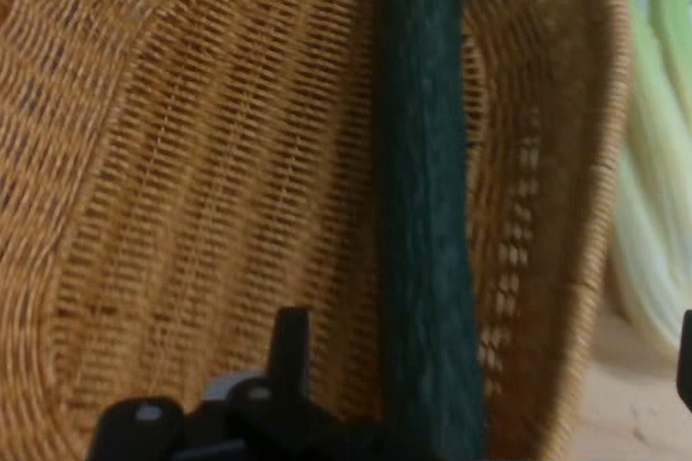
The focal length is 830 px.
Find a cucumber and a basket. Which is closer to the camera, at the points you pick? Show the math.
Cucumber: pixel (426, 197), depth ≈ 33.5 cm
Basket: pixel (115, 211), depth ≈ 37.9 cm
Compare the depths: 33.5 < 37.9
Answer: cucumber
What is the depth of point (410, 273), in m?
0.320
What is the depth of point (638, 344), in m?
0.359
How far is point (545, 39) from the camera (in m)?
0.375
